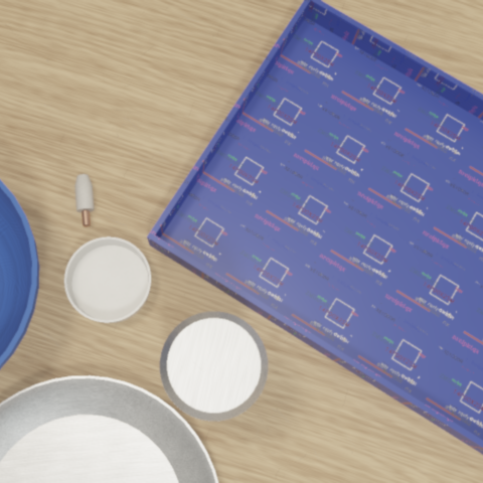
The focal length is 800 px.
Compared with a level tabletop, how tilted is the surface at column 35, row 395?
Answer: 34°
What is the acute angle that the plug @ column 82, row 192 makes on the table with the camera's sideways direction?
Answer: 83°
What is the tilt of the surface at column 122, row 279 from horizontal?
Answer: 0°
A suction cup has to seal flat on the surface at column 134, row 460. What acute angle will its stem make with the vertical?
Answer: 0°
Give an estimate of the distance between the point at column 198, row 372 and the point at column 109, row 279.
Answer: 6.2in
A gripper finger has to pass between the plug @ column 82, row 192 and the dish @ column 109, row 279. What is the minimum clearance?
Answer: 0.6in
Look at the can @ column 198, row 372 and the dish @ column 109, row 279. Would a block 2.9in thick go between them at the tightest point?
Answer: no
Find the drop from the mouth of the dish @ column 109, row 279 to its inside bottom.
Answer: 0.6in
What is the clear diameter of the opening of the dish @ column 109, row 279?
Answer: 2.1in
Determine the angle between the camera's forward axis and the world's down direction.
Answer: 12°
